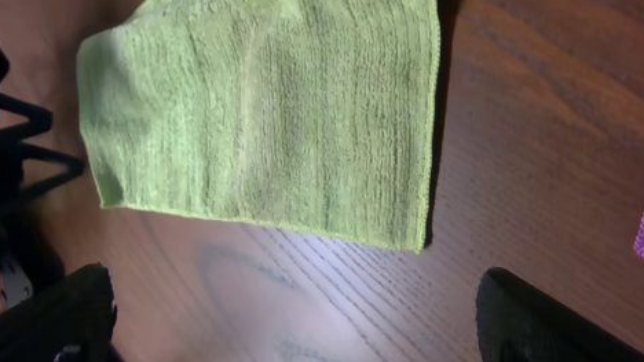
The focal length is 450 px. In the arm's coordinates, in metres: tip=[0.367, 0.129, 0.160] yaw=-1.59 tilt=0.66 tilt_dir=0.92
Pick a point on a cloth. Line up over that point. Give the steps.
Cloth: pixel (256, 88)
Going straight down, the gripper lands at: (460, 187)
Offset right in the image ≈ -0.130 m
Offset up in the image ≈ 0.056 m
Image right, in the arm's axes = (cos(yaw), sin(yaw)) = (cos(-1.59), sin(-1.59)) = (-0.019, -1.000)
Image up, in the arm's axes = (-sin(yaw), cos(yaw)) = (1.000, -0.019)
Move = offset right × image right + offset up × image up = -0.130 × (-0.019, -1.000) + 0.056 × (1.000, -0.019) = (0.058, 0.129) m
New position = tip + move = (0.367, 0.129) + (0.058, 0.129) = (0.425, 0.258) m
Distance to move = √(0.058² + 0.129²) = 0.141 m
Lined up already (within 0.02 m)? 0.141 ≥ 0.02, so no
